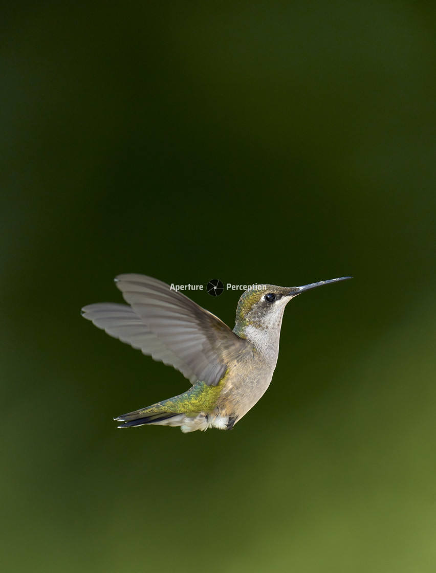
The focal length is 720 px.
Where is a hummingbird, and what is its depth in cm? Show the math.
Location: (199, 349)
Edge pixels: (84, 316), (277, 360)
Span in the image = √((277 − 84)² + (360 − 316)²) = 198 px
Real span ≈ 5.3 cm
Depth = focal length × real span / span in the image = 720 × 5.3 / 198 = 19.3 cm
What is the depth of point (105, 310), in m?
0.19
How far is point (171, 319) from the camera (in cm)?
17.5
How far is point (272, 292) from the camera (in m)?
0.20
